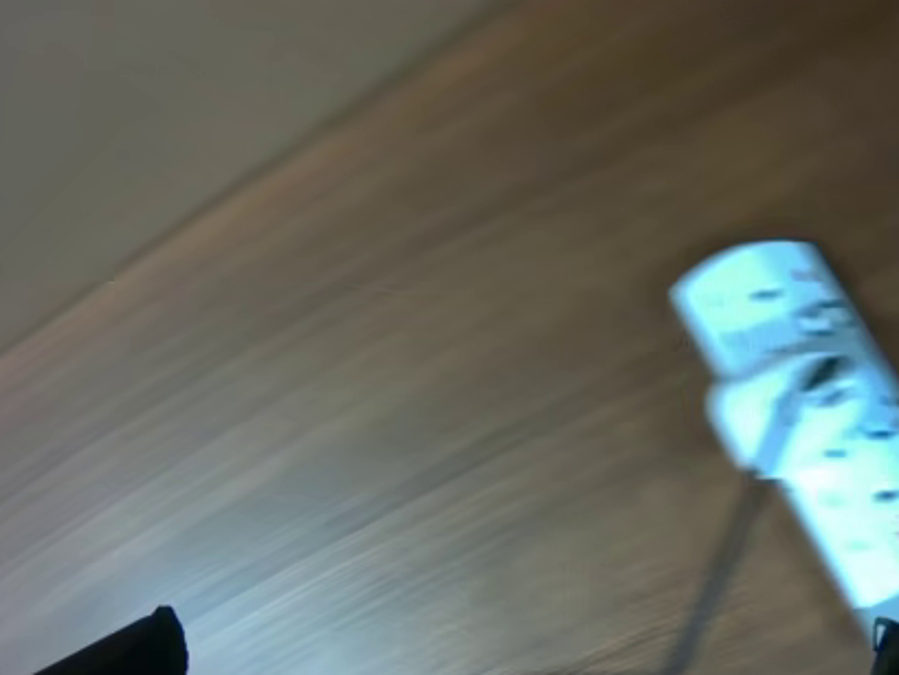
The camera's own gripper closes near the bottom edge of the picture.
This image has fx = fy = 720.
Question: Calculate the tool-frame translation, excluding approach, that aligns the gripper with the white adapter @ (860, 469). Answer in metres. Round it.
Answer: Move 0.15 metres right and 0.10 metres down.

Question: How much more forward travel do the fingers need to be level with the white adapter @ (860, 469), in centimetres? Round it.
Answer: Still 21 centimetres.

